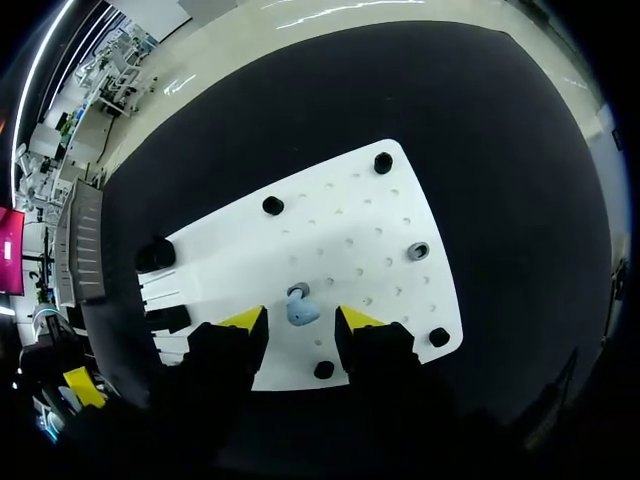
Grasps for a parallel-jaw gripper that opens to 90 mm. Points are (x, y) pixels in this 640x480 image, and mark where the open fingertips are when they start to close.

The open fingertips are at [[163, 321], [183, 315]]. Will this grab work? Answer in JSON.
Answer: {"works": false, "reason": "too_narrow"}

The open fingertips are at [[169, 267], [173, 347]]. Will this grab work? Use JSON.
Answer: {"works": false, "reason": "blocked"}

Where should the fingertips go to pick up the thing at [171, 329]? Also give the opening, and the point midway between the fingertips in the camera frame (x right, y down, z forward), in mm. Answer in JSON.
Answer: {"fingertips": [[166, 296], [179, 341]], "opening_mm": 47, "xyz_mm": [-132, 83, 162]}

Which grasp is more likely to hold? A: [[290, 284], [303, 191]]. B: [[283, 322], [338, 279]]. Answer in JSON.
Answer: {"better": "B", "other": "finger_hits_object"}

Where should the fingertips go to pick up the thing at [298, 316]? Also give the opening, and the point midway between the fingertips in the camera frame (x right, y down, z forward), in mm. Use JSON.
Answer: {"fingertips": [[277, 303], [337, 303]], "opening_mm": 39, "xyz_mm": [-1, 45, 129]}

